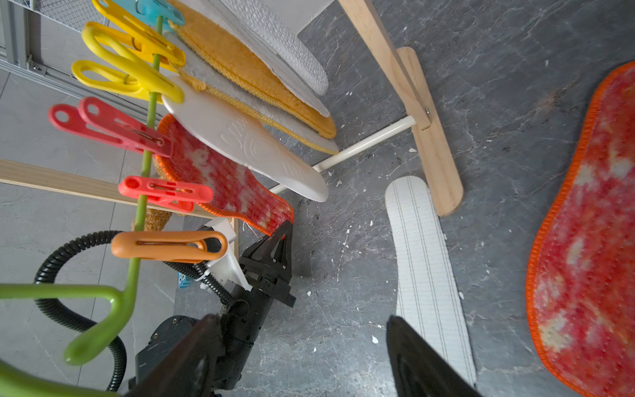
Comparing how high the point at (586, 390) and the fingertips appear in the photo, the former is lower.
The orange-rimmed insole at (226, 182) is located 18.1 cm from the end effector's fingertips.
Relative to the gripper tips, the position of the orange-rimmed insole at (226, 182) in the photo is higher.
